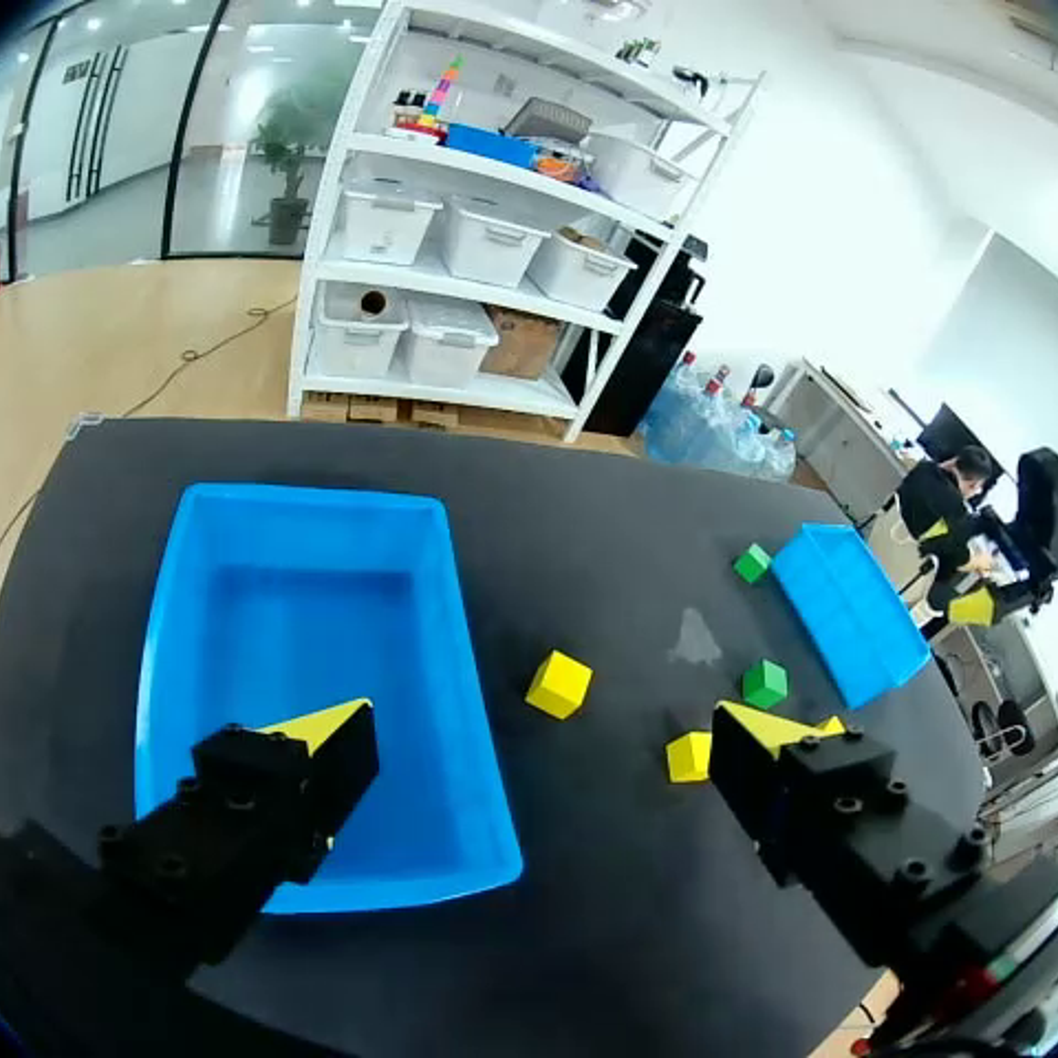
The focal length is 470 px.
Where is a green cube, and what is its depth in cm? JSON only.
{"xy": [763, 684], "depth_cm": 36.2}
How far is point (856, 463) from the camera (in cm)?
257.7
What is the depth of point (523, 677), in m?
0.31
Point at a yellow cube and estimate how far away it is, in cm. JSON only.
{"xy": [556, 693], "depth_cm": 28.4}
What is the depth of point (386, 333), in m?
1.30
